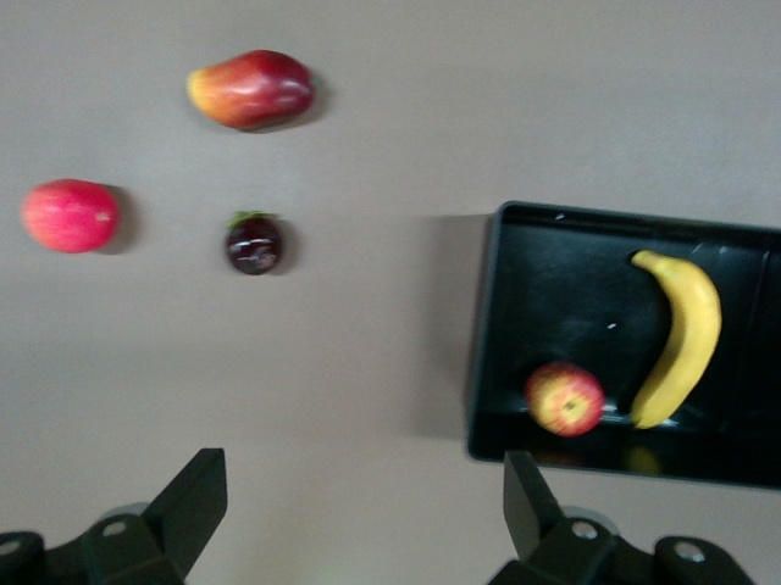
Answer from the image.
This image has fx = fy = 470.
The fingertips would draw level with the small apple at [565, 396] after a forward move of 29.8 centimetres.
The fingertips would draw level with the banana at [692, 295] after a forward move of 31.2 centimetres.
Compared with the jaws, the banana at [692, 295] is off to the right.
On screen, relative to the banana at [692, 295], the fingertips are lower.
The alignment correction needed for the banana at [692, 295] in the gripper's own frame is 30.9 centimetres to the right and 3.7 centimetres up.
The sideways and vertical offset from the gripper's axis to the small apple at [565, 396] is 17.9 centimetres to the right and 6.2 centimetres down.
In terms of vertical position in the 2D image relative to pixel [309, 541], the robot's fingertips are further up.
